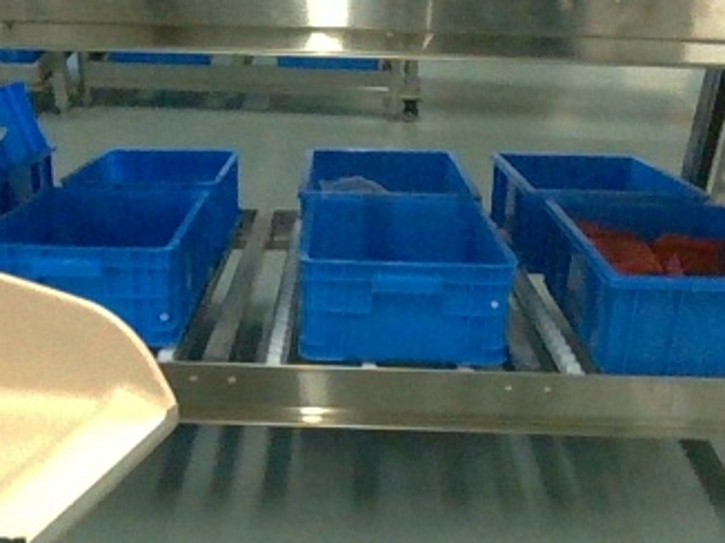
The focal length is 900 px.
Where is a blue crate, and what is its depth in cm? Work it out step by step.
Location: (434, 297)
Endpoints: (300, 277), (511, 281)
Apparent size = sqrt((511 - 300)^2 + (281 - 277)^2) = 211 px
True size: about 30.5 cm
Depth = focal length * true size / apparent size = 900 * 30.5 / 211 = 130.1 cm
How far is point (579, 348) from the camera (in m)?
1.474
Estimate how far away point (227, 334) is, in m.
1.400
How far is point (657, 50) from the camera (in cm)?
106.1
